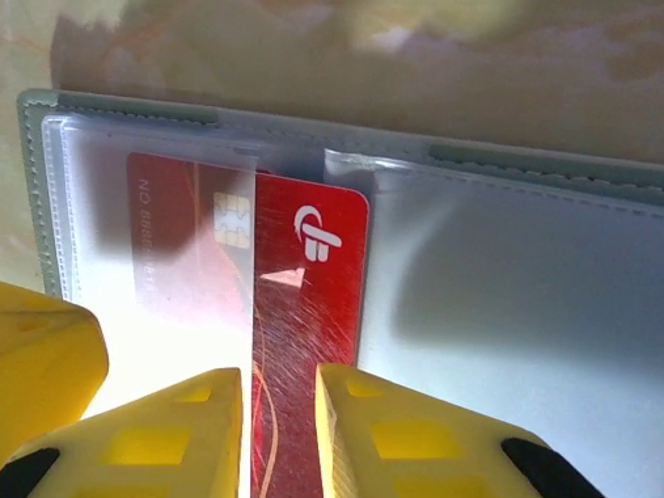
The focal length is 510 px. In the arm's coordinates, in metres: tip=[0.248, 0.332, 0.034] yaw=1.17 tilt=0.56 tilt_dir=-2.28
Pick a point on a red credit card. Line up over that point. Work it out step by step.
Red credit card: at (311, 226)
Going straight down, the gripper lands at: (312, 353)
Gap right in the image ≈ 0.001 m
Gap up in the image ≈ 0.028 m
Image right, in the arm's axes = (cos(yaw), sin(yaw)) = (cos(1.17), sin(1.17)) = (0.390, 0.921)
Image up, in the arm's axes = (-sin(yaw), cos(yaw)) = (-0.921, 0.390)
Move = gap right × image right + gap up × image up = 0.001 × (0.390, 0.921) + 0.028 × (-0.921, 0.390) = (-0.025, 0.012) m
New position = tip + move = (0.248, 0.332) + (-0.025, 0.012) = (0.223, 0.344) m
Length of the move = √((-0.025)² + 0.012²) = 0.028 m
Lined up before moving (within 0.02 m)? 0.028 ≥ 0.02, so no
